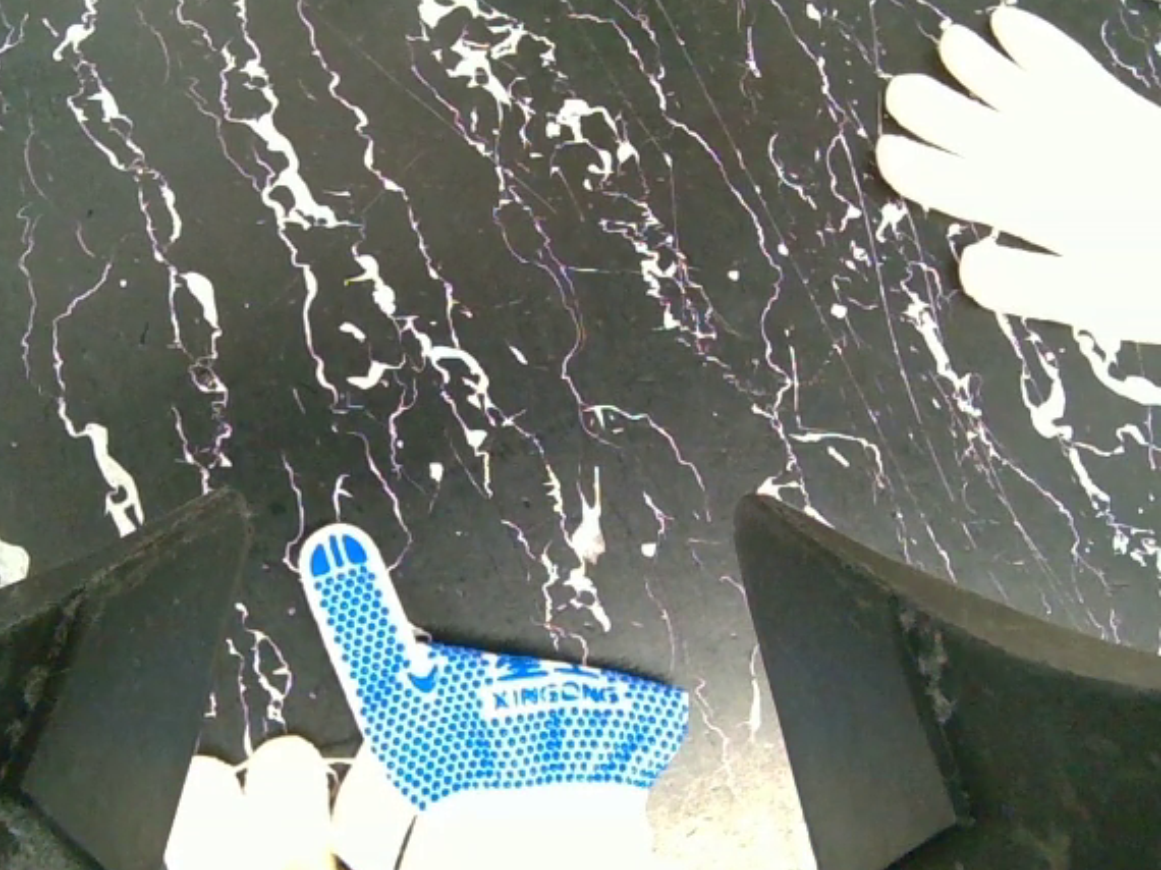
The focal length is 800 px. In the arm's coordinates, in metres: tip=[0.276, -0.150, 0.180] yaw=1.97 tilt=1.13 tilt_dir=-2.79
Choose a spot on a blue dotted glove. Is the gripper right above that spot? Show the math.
Blue dotted glove: pixel (457, 720)
Going straight down, the gripper lands at: (452, 570)
Gap right in the image ≈ 0.002 m
Gap up in the image ≈ -0.054 m
Image right, in the arm's axes = (cos(yaw), sin(yaw)) = (cos(1.97), sin(1.97)) = (-0.389, 0.921)
Image up, in the arm's axes = (-sin(yaw), cos(yaw)) = (-0.921, -0.389)
Move = gap right × image right + gap up × image up = 0.002 × (-0.389, 0.921) + (-0.054) × (-0.921, -0.389) = (0.049, 0.023) m
New position = tip + move = (0.276, -0.150) + (0.049, 0.023) = (0.325, -0.127) m
Length of the move = √(0.049² + 0.023²) = 0.054 m
Lined up (within 0.02 m)? 0.054 ≥ 0.02, so no
